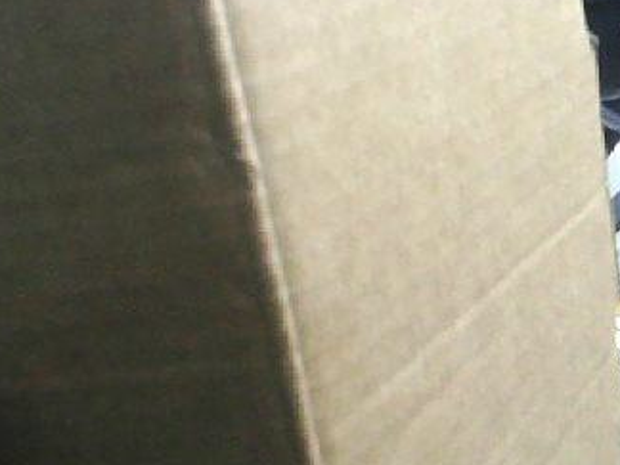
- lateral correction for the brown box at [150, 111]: Left
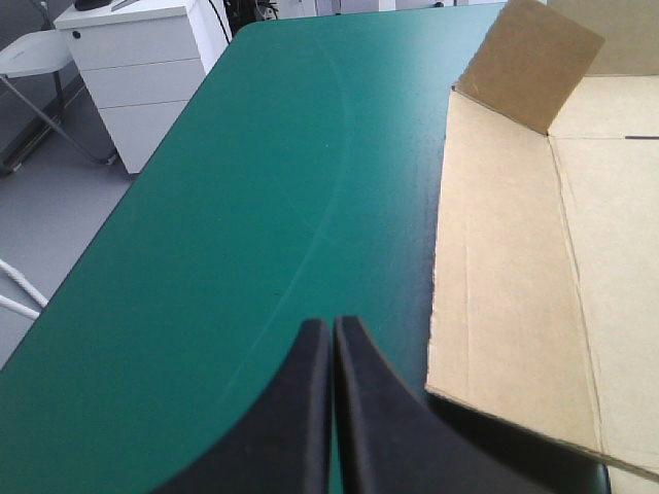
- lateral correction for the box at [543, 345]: Right
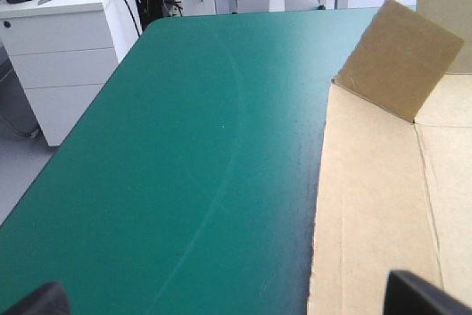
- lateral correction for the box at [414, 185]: Right
